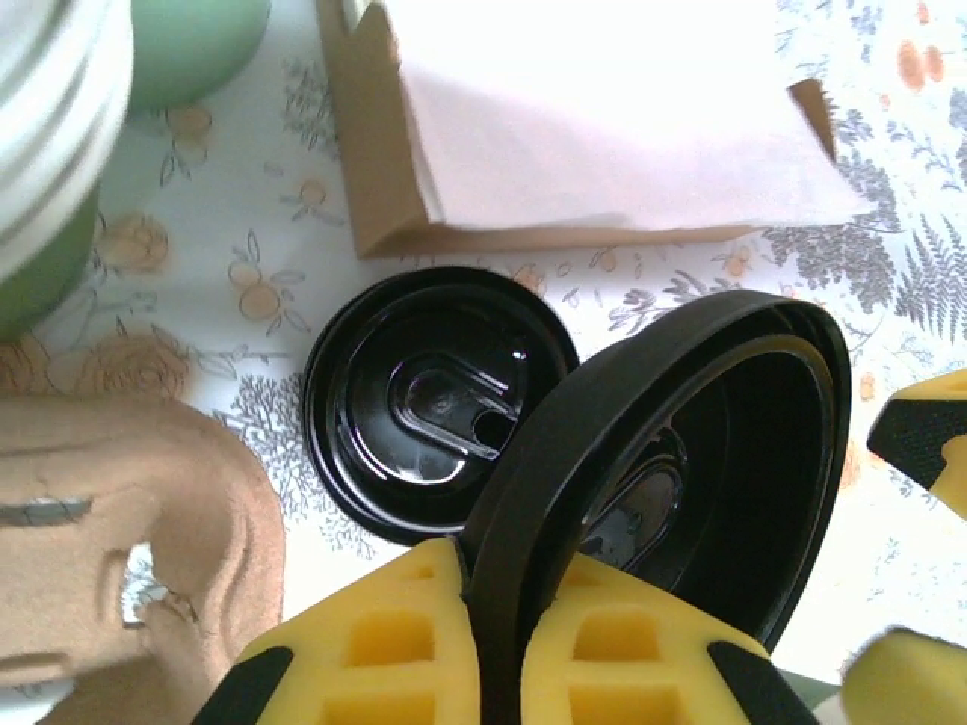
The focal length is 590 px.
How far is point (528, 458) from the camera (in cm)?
7.6
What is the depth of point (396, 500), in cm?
18.4
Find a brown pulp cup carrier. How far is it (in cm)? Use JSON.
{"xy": [109, 475], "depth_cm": 13.7}
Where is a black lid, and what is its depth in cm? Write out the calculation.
Location: (428, 370)
Edge pixels: (338, 505), (500, 277)
Span in the image = sqrt((500 - 338)^2 + (505 - 277)^2) = 280 px
Real span: about 8.4 cm
Distance from the camera = focal length * real span / span in the image = 590 * 8.4 / 280 = 17.7 cm
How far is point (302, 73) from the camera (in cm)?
20.3
